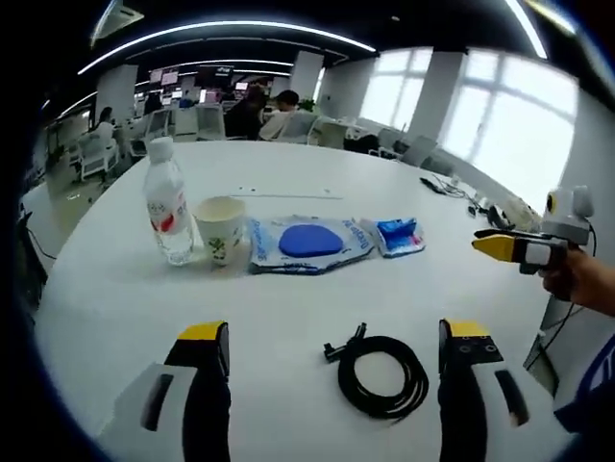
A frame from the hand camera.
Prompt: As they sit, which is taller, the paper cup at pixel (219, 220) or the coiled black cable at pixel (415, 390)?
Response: the paper cup

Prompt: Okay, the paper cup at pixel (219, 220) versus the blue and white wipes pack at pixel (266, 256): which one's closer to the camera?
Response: the paper cup

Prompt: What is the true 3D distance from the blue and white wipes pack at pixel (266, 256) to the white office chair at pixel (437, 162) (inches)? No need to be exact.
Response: 98 in

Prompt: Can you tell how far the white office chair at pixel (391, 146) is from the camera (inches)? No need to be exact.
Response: 101 in

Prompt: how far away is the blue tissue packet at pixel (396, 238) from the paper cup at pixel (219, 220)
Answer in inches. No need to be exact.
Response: 13 in

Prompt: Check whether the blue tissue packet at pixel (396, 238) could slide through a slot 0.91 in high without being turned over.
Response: no

